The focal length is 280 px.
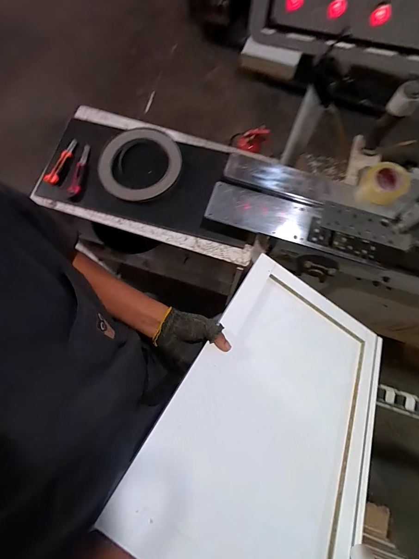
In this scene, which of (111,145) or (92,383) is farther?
(111,145)

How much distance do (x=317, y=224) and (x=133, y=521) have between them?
76.2 cm

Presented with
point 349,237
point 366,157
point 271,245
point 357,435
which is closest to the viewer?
point 357,435

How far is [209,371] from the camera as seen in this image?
1.635ft

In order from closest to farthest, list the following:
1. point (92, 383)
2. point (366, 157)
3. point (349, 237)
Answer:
point (92, 383) < point (349, 237) < point (366, 157)

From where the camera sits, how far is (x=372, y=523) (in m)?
1.193

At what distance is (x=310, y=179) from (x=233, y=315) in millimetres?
531

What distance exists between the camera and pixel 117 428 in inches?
15.28

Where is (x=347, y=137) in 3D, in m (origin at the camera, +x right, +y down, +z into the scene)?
(0.904, -0.928, 1.840)

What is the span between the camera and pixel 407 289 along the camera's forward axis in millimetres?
867

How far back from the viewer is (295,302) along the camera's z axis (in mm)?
667

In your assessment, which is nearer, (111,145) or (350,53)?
(350,53)

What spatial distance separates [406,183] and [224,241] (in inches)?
20.63

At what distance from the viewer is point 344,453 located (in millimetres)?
512

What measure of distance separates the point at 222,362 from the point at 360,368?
341mm

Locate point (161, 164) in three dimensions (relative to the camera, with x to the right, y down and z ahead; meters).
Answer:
(-0.166, -0.395, 0.965)

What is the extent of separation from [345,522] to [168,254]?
0.901 m

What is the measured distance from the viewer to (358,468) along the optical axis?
0.500 metres

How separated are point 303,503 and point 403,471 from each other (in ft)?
4.644

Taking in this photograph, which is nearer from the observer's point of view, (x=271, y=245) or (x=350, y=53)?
(x=350, y=53)

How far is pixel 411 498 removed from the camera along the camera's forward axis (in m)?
1.390

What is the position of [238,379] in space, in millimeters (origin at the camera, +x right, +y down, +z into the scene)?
(54, 184, 517)

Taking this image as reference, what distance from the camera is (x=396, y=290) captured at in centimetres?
90.5
